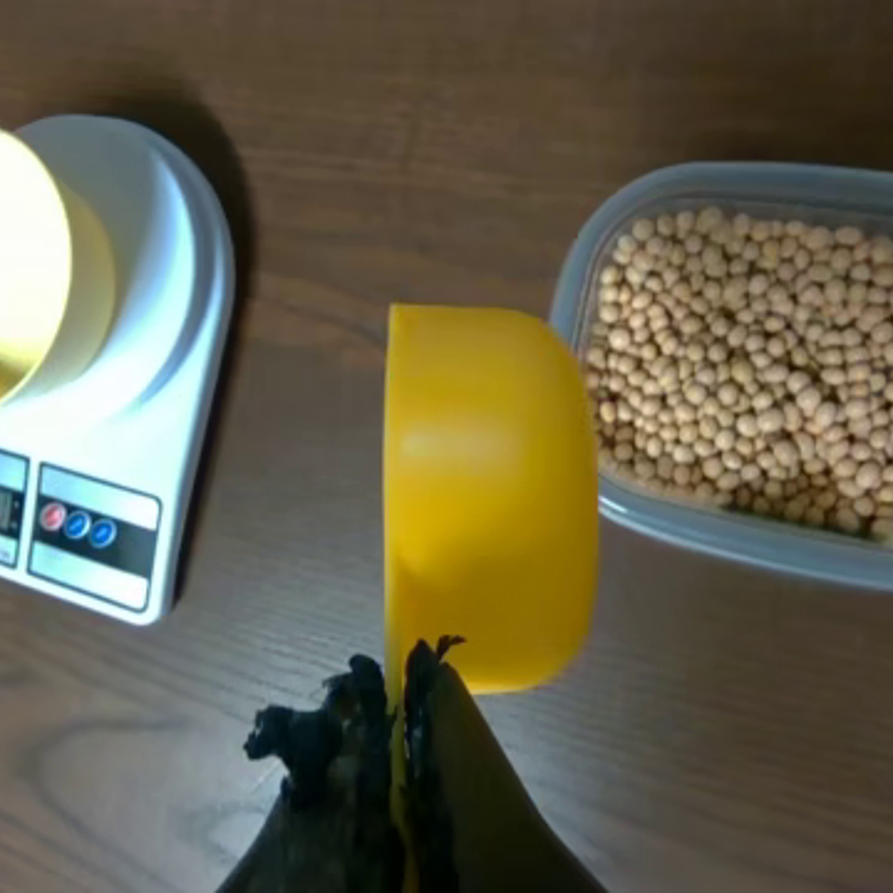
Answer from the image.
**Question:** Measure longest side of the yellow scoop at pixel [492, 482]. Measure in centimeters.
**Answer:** approx. 5.5 centimeters

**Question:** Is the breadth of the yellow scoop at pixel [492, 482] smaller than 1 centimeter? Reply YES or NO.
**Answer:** NO

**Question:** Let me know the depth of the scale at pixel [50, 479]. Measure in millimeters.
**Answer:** approx. 373 millimeters

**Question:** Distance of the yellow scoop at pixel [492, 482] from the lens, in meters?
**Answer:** approx. 0.108 meters

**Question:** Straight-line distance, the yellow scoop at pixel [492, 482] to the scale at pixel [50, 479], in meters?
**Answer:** approx. 0.312 meters

